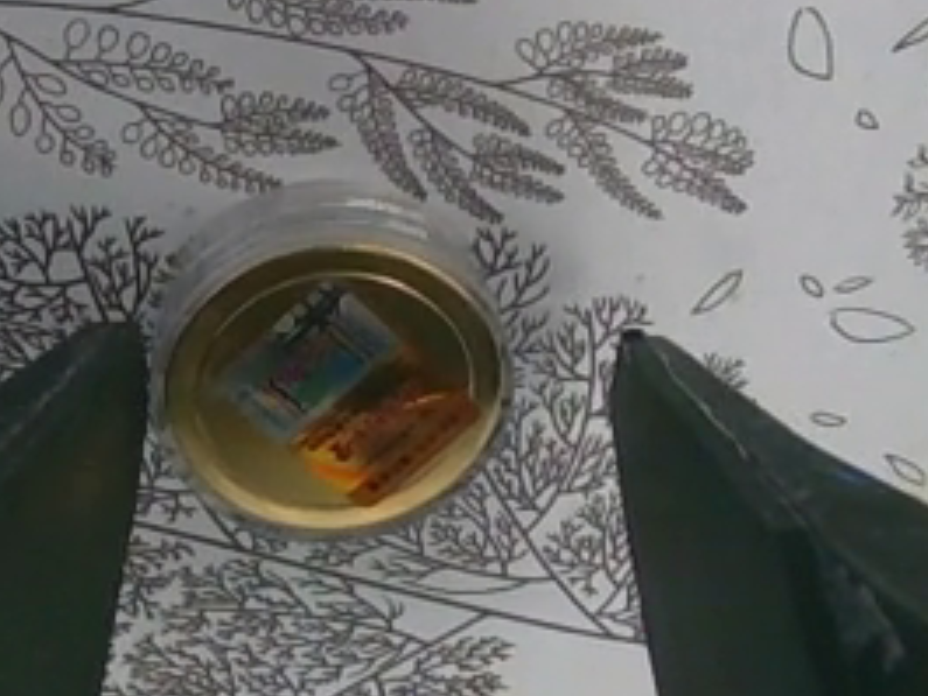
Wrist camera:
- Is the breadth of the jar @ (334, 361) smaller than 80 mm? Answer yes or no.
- yes
